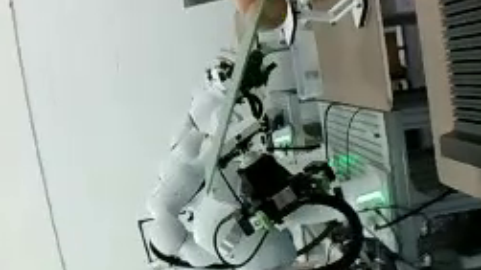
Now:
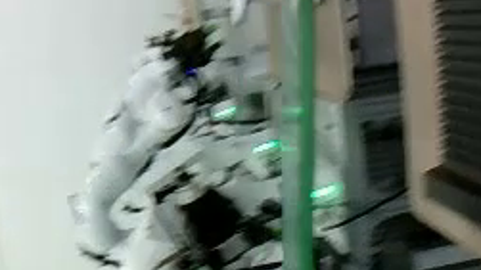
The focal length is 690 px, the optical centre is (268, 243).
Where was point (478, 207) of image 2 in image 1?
[479, 154]
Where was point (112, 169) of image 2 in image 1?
[178, 177]
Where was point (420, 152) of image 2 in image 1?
[442, 125]
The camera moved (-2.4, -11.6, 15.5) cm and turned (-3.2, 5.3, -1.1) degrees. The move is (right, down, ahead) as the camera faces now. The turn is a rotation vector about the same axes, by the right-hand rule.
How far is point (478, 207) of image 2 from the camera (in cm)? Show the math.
Same point in image 1: (479, 154)
Lens distortion: too large to triangulate
Estimated depth ≈ 66.6 cm
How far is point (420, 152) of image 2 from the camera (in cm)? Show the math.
Same point in image 1: (442, 125)
Lens distortion: too large to triangulate
Estimated depth ≈ 88.8 cm
